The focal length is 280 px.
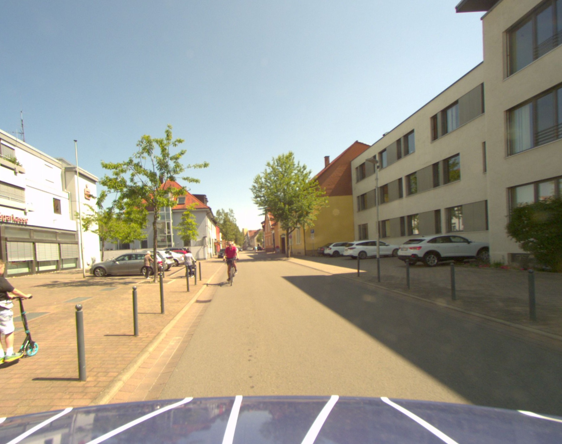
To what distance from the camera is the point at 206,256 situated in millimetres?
36655

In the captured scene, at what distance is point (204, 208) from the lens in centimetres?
3930

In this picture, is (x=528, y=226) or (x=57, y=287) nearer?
(x=528, y=226)

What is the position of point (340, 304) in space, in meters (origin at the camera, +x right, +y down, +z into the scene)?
(1.54, 2.26, 7.86)

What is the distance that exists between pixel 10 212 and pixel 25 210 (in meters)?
1.20

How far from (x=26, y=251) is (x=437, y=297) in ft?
75.6

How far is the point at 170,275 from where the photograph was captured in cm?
1690

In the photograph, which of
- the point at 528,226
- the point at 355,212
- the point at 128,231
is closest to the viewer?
the point at 528,226

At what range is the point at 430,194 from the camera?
74.6 feet

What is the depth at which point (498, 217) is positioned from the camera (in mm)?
14257

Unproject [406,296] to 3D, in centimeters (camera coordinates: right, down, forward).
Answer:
(358, 223, 881)

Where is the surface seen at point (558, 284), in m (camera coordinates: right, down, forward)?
(7.95, 1.92, 9.47)

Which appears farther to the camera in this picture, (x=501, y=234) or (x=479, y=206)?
(x=479, y=206)

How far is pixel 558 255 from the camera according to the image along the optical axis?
1064 cm

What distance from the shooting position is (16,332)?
130 inches

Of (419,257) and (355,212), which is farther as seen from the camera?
(355,212)

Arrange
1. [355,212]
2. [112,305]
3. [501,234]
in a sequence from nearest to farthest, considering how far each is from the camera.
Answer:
[112,305] < [501,234] < [355,212]

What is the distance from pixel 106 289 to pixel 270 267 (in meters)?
11.7

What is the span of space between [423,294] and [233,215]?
129ft

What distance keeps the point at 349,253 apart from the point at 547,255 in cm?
1337

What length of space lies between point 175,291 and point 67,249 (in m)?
17.8

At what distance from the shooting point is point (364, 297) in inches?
347

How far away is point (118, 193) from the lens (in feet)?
39.5
